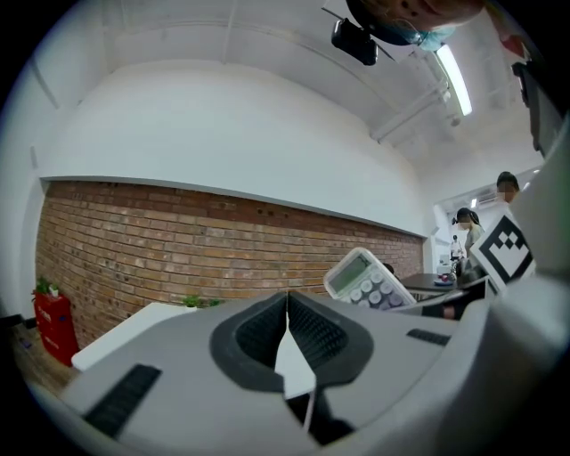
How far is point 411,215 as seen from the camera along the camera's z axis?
62.54 inches

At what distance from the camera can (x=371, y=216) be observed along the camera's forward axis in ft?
3.670

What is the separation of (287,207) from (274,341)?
0.889m

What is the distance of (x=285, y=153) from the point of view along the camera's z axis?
86.5 cm

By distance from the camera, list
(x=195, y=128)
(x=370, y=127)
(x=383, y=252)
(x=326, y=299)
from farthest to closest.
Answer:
(x=370, y=127), (x=383, y=252), (x=195, y=128), (x=326, y=299)

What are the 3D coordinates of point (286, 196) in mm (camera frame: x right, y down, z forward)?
(4, -191, 804)

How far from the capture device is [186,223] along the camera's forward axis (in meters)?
0.680

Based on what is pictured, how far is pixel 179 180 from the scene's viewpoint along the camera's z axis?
0.578 metres

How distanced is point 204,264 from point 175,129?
868 millimetres

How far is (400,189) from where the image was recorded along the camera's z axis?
156.5 centimetres

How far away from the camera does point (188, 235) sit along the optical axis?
26.58 inches

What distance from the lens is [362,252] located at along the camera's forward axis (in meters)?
0.186

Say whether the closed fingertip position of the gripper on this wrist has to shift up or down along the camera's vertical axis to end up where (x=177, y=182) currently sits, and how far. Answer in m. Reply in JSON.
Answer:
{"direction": "up", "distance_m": 0.294}

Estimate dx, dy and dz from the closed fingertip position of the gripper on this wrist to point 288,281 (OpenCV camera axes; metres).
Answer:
(0.008, 0.305, 0.739)

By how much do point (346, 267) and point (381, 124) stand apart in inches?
102.54

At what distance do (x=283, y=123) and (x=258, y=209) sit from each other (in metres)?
0.740

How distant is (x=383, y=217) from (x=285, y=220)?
41.15 inches

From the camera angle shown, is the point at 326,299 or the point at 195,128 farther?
the point at 195,128

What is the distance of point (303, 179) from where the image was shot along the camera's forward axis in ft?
2.883

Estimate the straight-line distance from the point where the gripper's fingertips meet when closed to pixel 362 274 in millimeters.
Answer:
121

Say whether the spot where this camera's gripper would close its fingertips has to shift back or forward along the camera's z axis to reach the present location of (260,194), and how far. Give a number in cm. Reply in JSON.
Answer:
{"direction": "forward", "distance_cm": 63.1}

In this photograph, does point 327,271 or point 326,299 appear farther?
point 327,271

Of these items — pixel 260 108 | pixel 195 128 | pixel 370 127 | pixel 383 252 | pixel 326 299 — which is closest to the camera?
pixel 326 299

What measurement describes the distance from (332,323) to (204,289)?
82.1 cm

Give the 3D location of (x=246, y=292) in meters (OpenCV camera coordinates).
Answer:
(-0.235, 0.388, 0.739)

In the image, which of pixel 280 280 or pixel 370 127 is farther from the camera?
pixel 370 127

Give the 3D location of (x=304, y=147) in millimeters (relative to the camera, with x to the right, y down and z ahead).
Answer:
(143, -623, 947)
